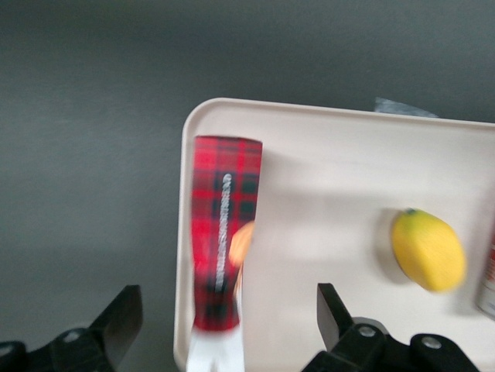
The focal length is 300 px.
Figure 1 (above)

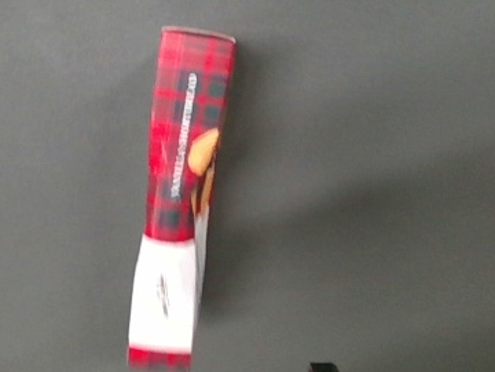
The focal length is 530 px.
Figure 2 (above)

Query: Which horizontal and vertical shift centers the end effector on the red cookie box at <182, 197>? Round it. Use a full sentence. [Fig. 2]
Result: Getting the TCP in line with the red cookie box at <182, 197> takes 1 cm right and 3 cm up.
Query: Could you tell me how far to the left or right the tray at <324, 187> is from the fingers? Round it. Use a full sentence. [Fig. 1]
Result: The arm's lateral step to align the jaws with the tray at <324, 187> is 9 cm right.
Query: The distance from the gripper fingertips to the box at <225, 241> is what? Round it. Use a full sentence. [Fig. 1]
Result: The Euclidean distance from the gripper fingertips to the box at <225, 241> is 3 cm.
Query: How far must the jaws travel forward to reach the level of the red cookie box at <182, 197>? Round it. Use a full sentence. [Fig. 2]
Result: Looking down the gripper's axis, the fingertips are behind the red cookie box at <182, 197> by 15 cm.
